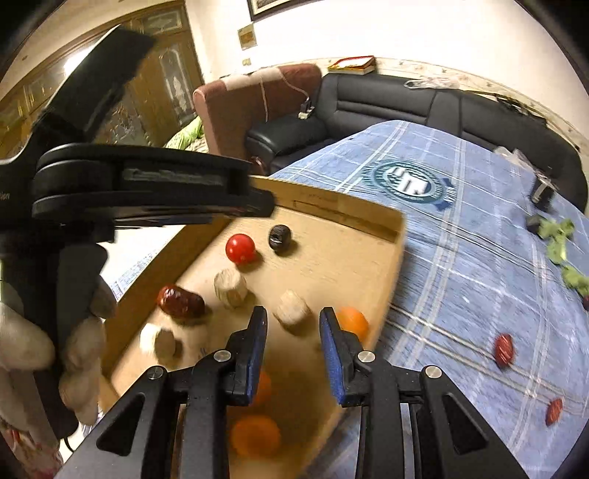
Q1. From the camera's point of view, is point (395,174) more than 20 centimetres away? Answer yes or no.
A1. Yes.

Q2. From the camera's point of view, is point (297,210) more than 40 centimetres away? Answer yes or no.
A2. No.

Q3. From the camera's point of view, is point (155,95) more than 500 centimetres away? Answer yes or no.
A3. No.

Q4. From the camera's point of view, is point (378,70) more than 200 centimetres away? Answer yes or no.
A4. No.

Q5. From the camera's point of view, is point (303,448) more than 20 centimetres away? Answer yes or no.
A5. No.

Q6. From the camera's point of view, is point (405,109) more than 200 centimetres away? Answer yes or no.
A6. No.

